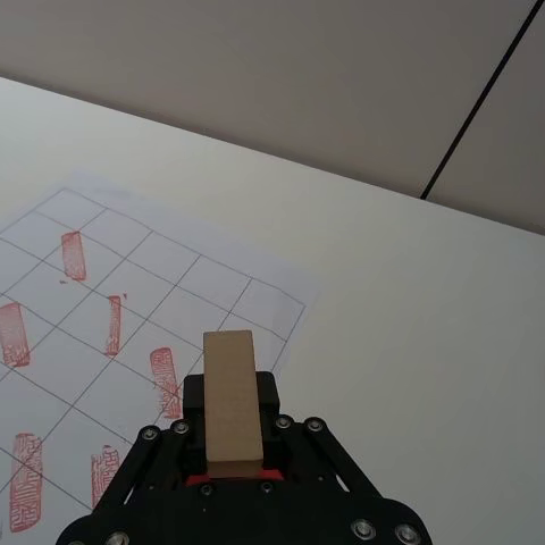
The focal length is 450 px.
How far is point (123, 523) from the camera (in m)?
0.102
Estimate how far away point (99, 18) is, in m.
0.383
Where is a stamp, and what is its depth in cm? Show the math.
Location: (229, 393)
Edge pixels: (205, 405), (258, 403)
Apparent size = sqrt((258 - 205)**2 + (405 - 403)**2) = 53 px
Real size ~ 1.8 cm
Distance = focal length * real size / apparent size = 450 * 1.8 / 53 = 15.3 cm
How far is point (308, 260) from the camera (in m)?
0.332
